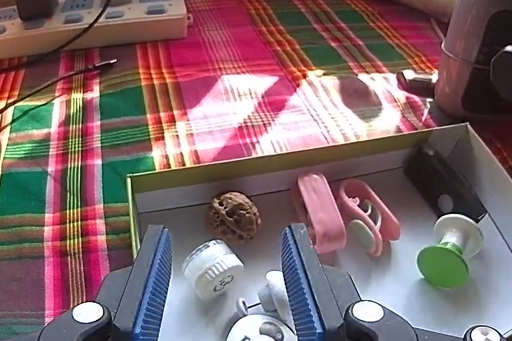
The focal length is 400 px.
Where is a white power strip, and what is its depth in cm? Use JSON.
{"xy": [155, 13], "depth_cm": 36.6}
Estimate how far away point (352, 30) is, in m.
0.418
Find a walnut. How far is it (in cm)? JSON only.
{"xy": [234, 218], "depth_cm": 20.6}
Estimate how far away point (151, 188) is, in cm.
22.0
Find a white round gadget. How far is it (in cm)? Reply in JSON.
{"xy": [212, 265], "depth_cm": 18.3}
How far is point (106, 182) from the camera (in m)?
0.248
